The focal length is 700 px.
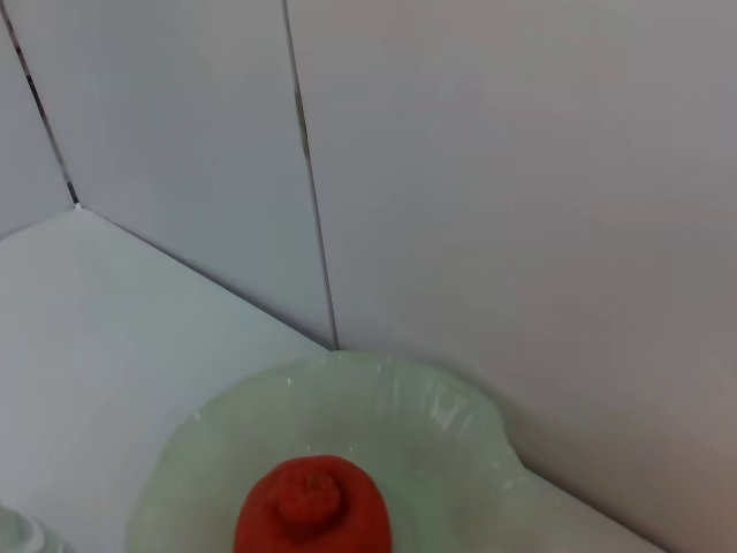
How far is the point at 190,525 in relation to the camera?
1.340 feet

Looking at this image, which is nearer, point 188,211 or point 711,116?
point 711,116

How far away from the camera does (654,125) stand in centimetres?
28.9

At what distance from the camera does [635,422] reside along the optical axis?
0.38 metres

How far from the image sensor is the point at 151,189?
653mm

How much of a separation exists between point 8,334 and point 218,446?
29.0 centimetres

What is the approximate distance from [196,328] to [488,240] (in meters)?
0.30

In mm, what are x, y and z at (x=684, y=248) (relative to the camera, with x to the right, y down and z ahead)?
(134, -13, 306)

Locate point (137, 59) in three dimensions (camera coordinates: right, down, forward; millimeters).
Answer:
(-189, -173, 556)

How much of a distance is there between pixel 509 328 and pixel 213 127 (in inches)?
10.82

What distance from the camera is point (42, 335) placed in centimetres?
60.3

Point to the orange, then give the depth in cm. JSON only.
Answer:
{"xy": [312, 508], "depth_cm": 36.6}

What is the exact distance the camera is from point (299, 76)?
1.420 ft

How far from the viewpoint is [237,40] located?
0.46 m

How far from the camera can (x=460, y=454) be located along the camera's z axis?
16.90 inches

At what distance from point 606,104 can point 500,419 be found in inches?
7.88

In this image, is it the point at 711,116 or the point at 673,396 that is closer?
the point at 711,116

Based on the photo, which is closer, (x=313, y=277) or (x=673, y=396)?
(x=673, y=396)

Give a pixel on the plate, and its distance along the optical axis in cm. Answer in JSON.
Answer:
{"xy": [461, 426], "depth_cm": 43.3}
